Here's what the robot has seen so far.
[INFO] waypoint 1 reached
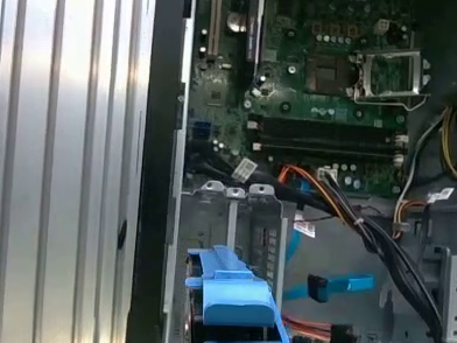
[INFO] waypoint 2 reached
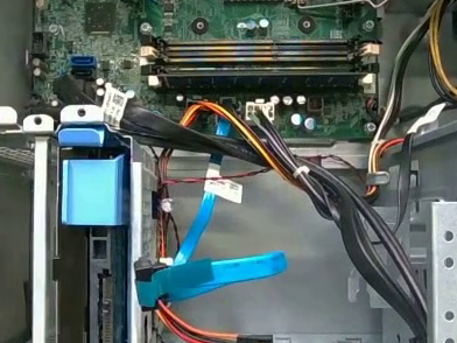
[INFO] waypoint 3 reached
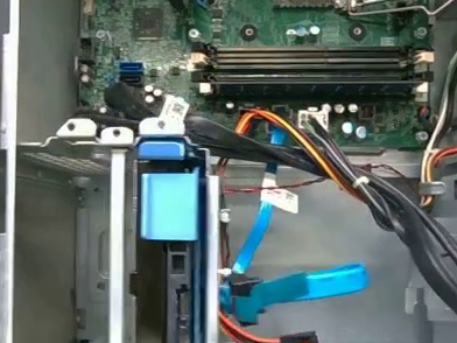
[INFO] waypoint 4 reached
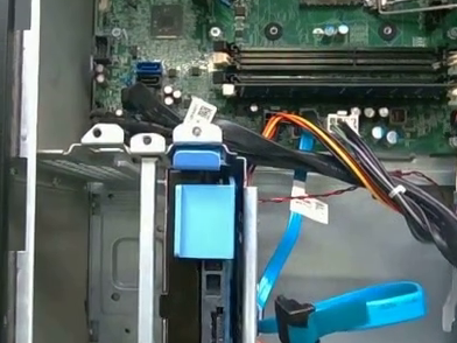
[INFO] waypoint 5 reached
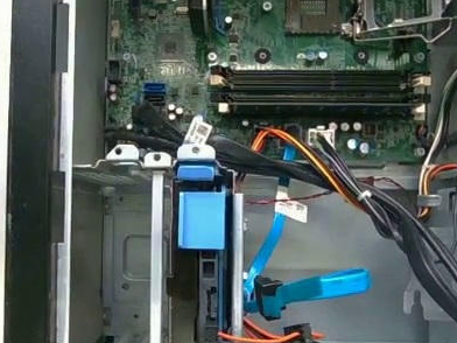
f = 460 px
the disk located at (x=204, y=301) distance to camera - 21.3 cm
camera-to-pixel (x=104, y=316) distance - 35.1 cm
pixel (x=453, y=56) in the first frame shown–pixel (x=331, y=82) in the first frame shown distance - 10.8 cm
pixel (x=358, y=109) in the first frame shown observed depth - 48.2 cm
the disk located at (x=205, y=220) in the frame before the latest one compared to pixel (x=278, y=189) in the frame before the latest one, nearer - the disk located at (x=205, y=220) in the frame before the latest one
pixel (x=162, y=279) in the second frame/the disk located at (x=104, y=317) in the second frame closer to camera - pixel (x=162, y=279) in the second frame
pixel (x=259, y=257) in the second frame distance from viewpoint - 20.6 cm
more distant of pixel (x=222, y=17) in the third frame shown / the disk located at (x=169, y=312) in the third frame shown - pixel (x=222, y=17) in the third frame shown
